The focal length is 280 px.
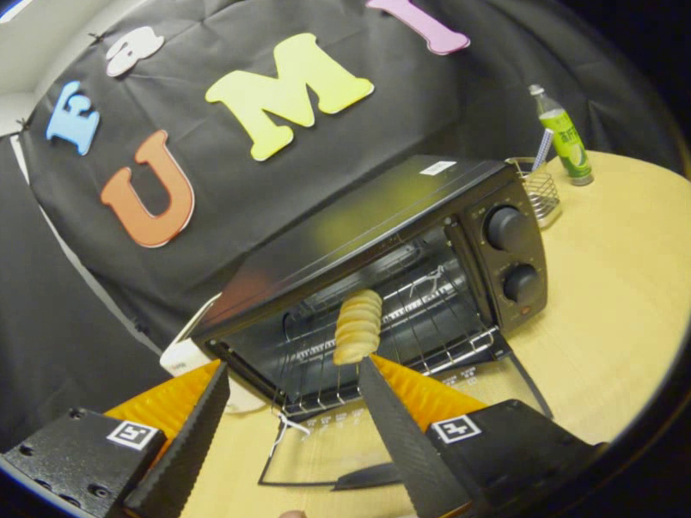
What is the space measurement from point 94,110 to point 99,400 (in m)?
1.093

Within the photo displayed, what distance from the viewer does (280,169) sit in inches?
23.48

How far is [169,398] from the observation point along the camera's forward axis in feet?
0.279

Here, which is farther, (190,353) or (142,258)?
(142,258)

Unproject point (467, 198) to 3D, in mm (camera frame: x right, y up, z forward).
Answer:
(84, 46, 174)

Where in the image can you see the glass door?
(333, 449)

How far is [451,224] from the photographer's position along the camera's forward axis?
0.185m

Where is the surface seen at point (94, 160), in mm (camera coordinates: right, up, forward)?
(-770, 373, 570)

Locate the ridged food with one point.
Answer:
(357, 326)

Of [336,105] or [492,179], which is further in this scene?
[336,105]

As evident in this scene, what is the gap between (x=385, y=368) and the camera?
129mm

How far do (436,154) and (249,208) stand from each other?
17.84 inches

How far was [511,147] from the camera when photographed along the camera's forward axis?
56.0 cm

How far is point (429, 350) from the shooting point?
26.2 cm

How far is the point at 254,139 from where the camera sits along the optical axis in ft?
1.910

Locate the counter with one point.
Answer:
(621, 299)

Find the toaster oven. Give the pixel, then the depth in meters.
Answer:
[415,282], 0.362 meters

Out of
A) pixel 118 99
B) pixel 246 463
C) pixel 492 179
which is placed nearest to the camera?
pixel 492 179

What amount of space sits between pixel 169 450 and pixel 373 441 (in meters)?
0.228

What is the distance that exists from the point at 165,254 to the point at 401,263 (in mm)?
618

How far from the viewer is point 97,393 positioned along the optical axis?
1.588 ft
